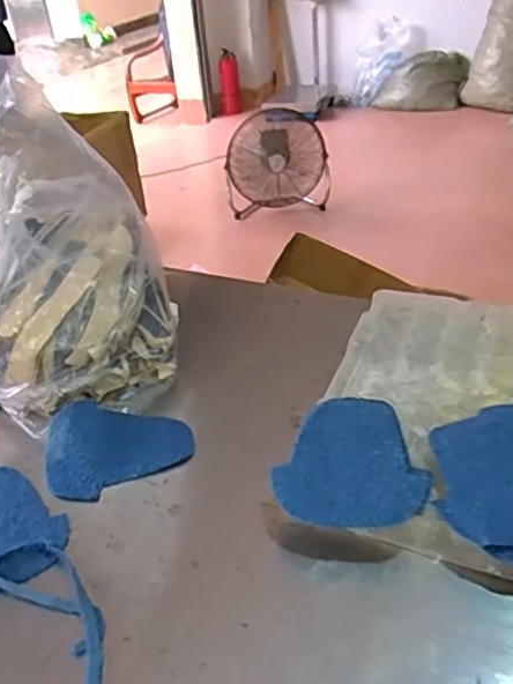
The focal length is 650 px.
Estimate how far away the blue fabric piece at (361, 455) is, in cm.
58.7
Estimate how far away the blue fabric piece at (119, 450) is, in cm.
67.8
